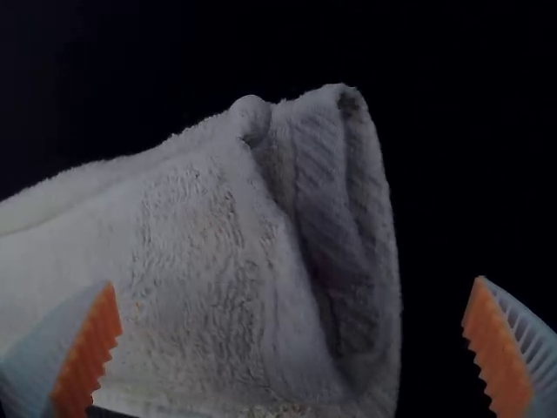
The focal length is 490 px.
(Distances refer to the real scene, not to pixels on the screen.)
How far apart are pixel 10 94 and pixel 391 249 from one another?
32.4cm

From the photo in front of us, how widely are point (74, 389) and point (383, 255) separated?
0.083 metres

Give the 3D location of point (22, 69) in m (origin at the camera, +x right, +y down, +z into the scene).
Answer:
(-0.204, -0.115, 0.301)

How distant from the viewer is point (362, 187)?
0.124 m

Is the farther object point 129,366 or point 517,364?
point 129,366

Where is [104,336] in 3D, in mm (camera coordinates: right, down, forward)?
(-47, 31, 113)

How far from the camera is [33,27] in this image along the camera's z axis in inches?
11.94

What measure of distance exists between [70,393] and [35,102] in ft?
0.819

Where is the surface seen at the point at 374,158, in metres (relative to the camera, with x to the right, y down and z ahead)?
(0.023, -0.016, 0.124)

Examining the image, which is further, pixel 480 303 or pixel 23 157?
pixel 23 157

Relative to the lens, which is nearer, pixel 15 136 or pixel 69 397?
pixel 69 397

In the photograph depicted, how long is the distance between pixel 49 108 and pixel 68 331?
0.676 ft

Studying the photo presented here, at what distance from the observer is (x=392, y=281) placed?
12.1 centimetres

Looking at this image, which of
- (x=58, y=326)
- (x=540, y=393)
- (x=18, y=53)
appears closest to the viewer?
(x=540, y=393)

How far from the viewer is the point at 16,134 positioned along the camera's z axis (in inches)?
11.17

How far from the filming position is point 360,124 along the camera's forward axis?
4.90 inches

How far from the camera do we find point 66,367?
88 millimetres

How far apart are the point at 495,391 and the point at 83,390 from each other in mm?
95

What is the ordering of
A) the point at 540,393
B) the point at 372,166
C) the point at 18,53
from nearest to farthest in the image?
the point at 540,393, the point at 372,166, the point at 18,53

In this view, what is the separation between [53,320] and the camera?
0.102 metres

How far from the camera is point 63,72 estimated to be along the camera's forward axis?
25.2 cm

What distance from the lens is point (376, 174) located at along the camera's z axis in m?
0.124

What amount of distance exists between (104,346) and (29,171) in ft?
0.644
